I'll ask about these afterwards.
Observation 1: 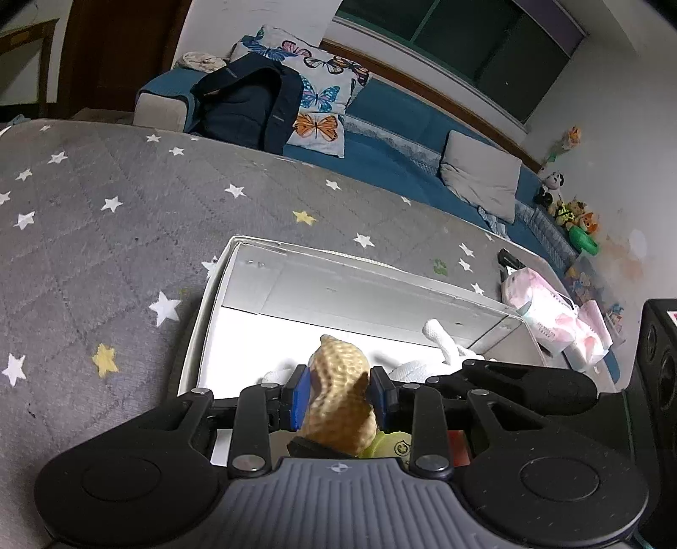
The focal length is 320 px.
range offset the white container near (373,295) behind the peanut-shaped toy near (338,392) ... 8.8 cm
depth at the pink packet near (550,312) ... 37.9 cm
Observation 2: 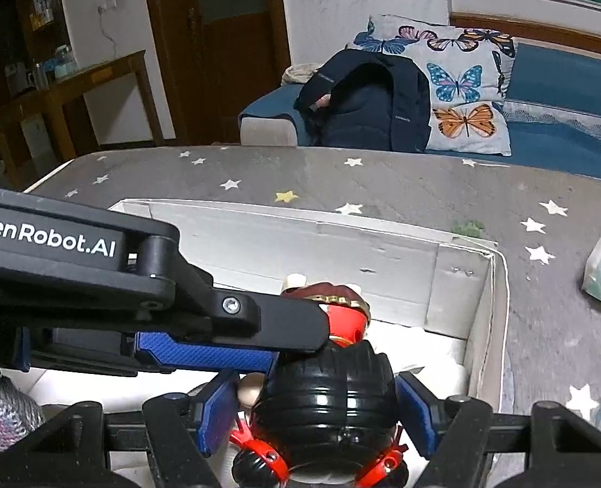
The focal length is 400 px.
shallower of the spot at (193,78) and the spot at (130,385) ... The spot at (130,385)
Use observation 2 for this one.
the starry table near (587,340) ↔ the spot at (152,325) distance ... 26.1 cm
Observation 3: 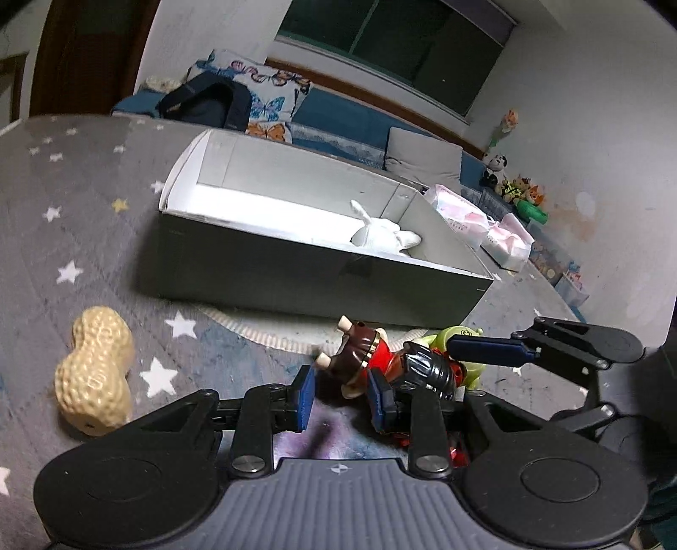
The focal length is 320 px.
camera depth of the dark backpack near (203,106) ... 101.8 cm
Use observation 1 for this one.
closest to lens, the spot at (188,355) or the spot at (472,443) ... The spot at (472,443)
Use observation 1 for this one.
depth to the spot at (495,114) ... 214.6 cm
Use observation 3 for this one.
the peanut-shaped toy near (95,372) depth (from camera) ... 10.2 cm
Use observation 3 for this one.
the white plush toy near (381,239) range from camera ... 28.6 cm
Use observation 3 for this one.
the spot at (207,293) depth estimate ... 20.6 cm
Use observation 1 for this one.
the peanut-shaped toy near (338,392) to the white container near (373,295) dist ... 10.3 cm
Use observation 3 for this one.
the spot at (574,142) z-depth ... 169.5 cm
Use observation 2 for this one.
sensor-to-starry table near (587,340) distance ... 21.4 cm
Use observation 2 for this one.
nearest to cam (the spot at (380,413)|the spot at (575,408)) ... The spot at (380,413)
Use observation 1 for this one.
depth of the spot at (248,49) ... 105.6 cm
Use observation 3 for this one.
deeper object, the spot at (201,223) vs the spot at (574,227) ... The spot at (574,227)
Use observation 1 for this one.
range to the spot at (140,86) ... 137.1 cm
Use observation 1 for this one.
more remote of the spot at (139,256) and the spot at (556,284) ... The spot at (556,284)
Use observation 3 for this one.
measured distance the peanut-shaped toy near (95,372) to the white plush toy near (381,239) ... 24.8 cm
